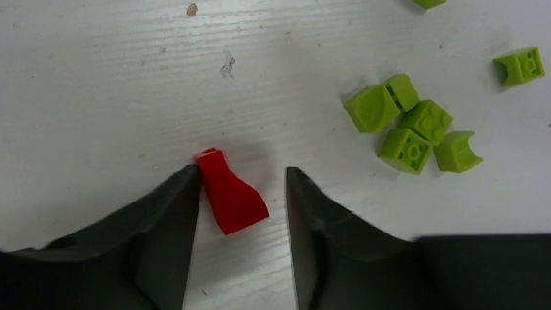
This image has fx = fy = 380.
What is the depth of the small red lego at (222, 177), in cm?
14.9
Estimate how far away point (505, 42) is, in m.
0.200
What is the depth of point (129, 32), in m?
0.147
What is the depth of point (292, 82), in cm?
16.6
